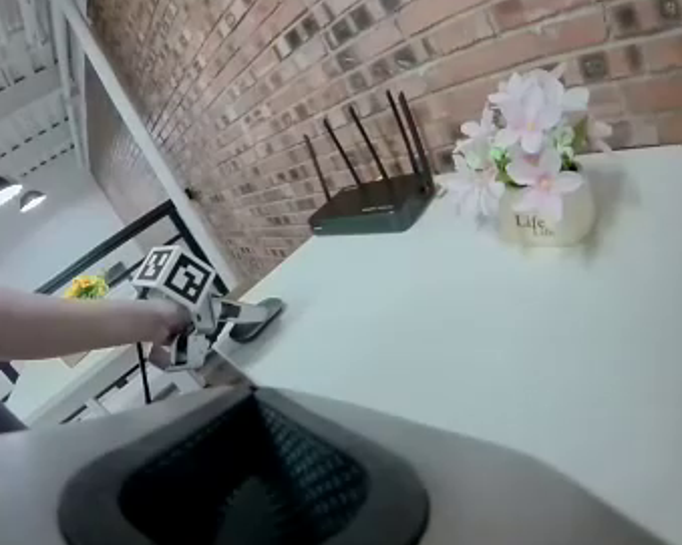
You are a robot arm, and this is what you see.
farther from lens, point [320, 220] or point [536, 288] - Point [320, 220]
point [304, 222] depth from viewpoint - 121 cm
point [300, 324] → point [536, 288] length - 32 cm
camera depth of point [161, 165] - 148 cm
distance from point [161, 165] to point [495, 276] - 175 cm
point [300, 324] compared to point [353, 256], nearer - Point [300, 324]
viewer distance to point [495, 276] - 38 cm
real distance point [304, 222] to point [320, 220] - 54 cm
